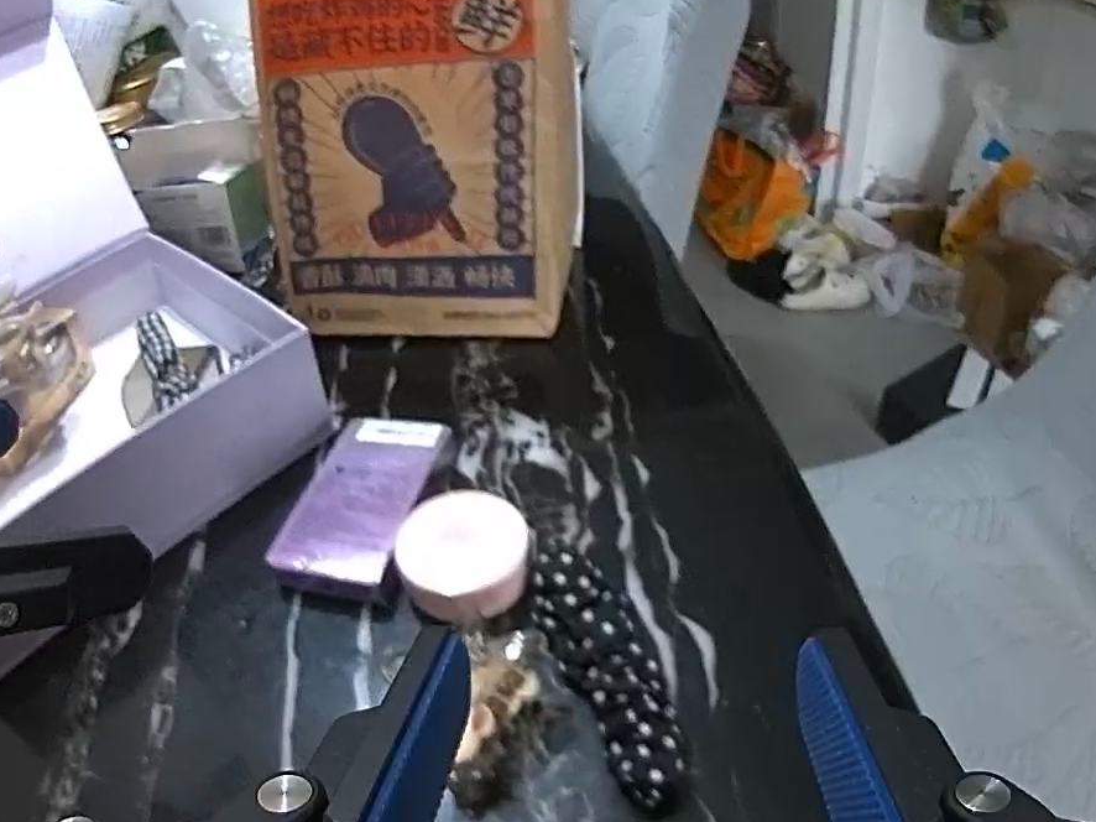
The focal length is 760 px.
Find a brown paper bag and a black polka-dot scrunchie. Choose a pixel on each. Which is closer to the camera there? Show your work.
Brown paper bag: pixel (405, 29), depth: about 30.7 cm
Black polka-dot scrunchie: pixel (598, 644), depth: about 23.8 cm
Comparison: 23.8 < 30.7
Closer to the camera: black polka-dot scrunchie
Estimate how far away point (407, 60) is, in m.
0.317
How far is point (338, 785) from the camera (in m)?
0.079
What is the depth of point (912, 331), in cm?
180.2
